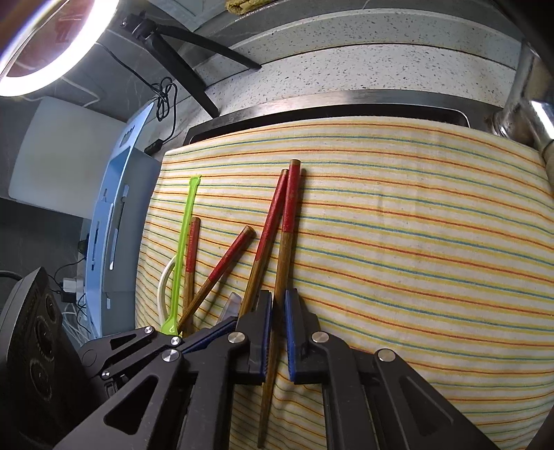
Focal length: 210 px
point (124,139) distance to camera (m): 0.25
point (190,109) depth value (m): 0.30
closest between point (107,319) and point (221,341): point (221,341)
